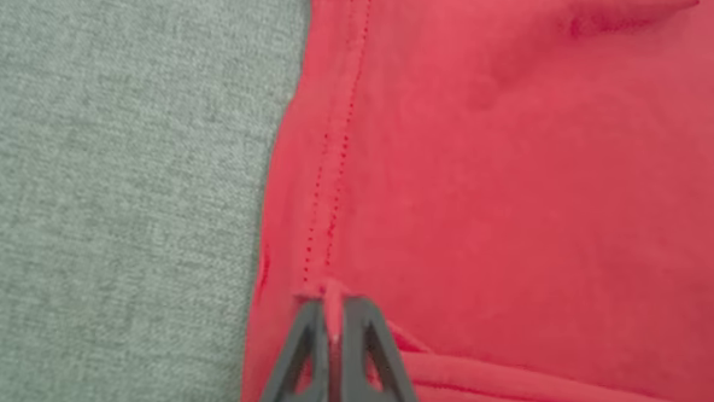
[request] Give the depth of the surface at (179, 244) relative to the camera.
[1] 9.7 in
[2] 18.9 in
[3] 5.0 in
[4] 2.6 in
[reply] [3]
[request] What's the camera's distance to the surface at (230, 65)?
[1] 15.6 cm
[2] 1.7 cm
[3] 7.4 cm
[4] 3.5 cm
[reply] [1]
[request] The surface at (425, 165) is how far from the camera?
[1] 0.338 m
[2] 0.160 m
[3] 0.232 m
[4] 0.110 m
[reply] [2]
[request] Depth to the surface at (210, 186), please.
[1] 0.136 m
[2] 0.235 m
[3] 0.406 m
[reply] [1]
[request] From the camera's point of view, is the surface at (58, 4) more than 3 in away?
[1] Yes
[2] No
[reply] [1]
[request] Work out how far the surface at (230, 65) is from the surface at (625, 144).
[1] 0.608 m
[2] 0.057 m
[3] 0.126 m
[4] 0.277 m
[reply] [3]
